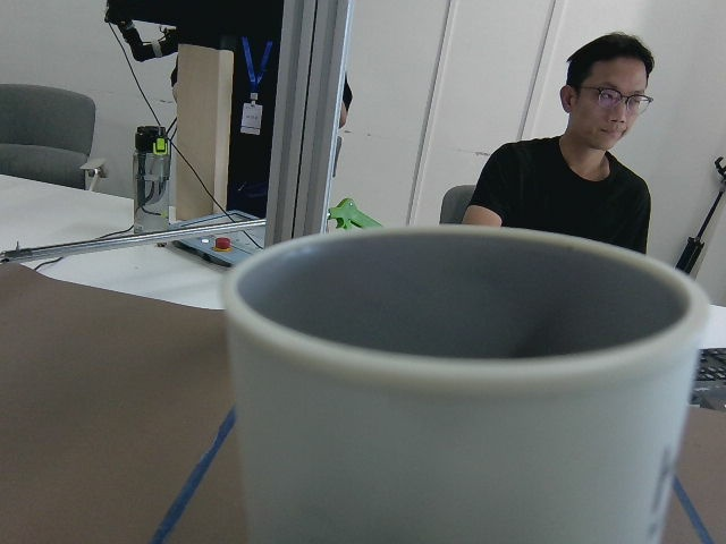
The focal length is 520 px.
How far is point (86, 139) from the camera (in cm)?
221.3
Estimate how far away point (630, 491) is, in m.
0.090
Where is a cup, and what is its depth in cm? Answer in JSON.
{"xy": [447, 384], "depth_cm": 7.9}
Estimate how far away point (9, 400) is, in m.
0.442
